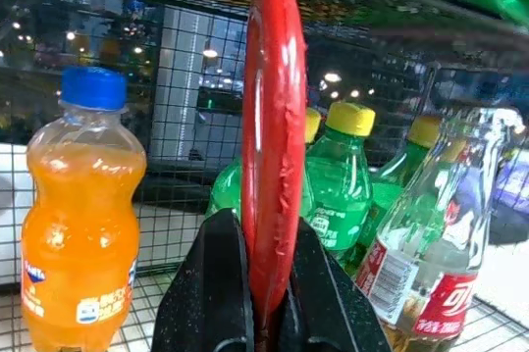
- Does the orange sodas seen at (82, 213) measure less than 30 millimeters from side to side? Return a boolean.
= false
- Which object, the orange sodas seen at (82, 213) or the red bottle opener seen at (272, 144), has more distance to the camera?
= orange sodas
